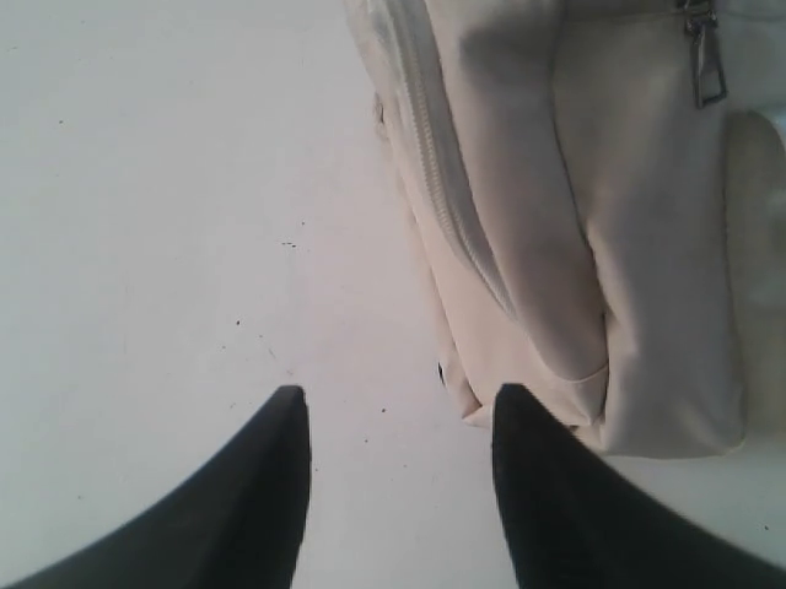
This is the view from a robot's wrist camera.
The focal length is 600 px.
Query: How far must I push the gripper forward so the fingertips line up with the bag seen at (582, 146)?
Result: 4.0 inches
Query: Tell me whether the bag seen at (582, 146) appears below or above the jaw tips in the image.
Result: above
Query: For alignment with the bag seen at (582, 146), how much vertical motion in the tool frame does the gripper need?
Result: up: 1.5 inches
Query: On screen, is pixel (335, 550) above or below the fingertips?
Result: below
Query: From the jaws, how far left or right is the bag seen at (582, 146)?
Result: right: 2.4 inches
